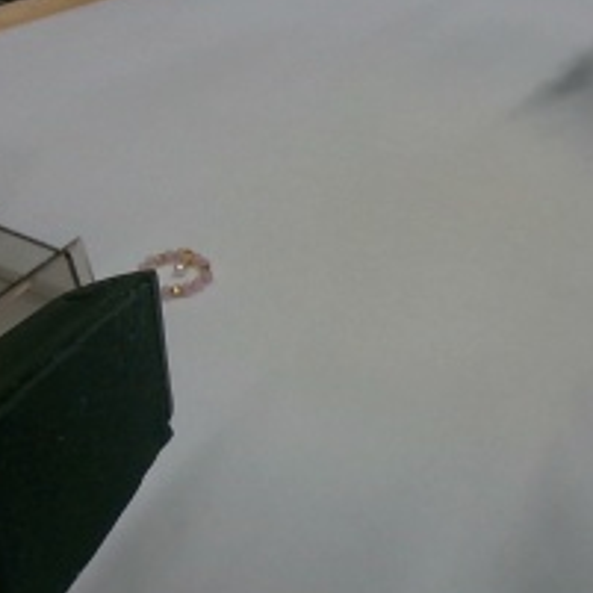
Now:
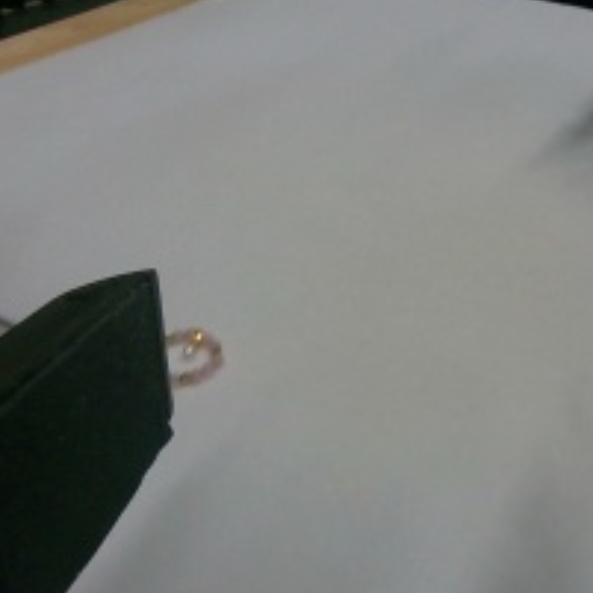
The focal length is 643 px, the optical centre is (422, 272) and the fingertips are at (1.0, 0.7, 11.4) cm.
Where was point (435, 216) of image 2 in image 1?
[418, 159]
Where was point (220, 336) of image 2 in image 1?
[209, 256]
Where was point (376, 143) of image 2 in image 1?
[361, 95]
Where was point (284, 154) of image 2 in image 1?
[272, 104]
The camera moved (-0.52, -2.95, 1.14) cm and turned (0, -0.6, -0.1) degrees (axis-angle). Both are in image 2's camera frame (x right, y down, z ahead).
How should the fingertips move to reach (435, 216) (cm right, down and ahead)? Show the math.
Same point in image 1: (418, 159)
Lens distortion: small
With the camera's turn undone = (418, 159) rotated by (0, 0.6, 0.1) degrees = (425, 159)
Parallax in y = 159 - 216 = -57 px
Pixels from centre = 159 - 272 = -113 px
Depth = (focal length * move down - pixels from centre * move ahead) / parallax = (643 * (-2.95) - (-113) * 1.14) / (-57) = (-1896.85 - (-128.82)) / (-57) = -1768.03 / (-57) = 31.0 cm
Right of the camera = (x - centre x) * depth / focal length = (435 - 422) * 31.0 / 643 = 0.6 cm
Down from the camera = (y - centre y) * depth / focal length = (216 - 272) * 31.0 / 643 = -2.7 cm
Offset = (right, down, depth) - fingertips = (0.6, -2.7, 31.0) - (1.0, 0.7, 11.4) = (-0.4, -3.4, 19.6) cm
Would the fingertips close on that exact spot? no
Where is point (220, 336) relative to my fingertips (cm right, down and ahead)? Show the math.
Same point in image 1: (209, 256)
Lens distortion: small
With the camera's turn undone = (209, 256) rotated by (0, 0.6, 0.1) degrees = (216, 256)
Parallax in y = 256 - 336 = -80 px
Pixels from centre = 256 - 272 = -16 px
Depth = (focal length * move down - pixels from centre * move ahead) / parallax = (643 * (-2.95) - (-16) * 1.14) / (-80) = (-1896.85 - (-18.24)) / (-80) = -1878.61 / (-80) = 23.5 cm
Right of the camera = (x - centre x) * depth / focal length = (220 - 422) * 23.5 / 643 = -7.4 cm
Down from the camera = (y - centre y) * depth / focal length = (336 - 272) * 23.5 / 643 = 2.3 cm
Offset = (right, down, depth) - fingertips = (-7.4, 2.3, 23.5) - (1.0, 0.7, 11.4) = (-8.4, 1.6, 12.1) cm
Would the fingertips close on that exact spot? no
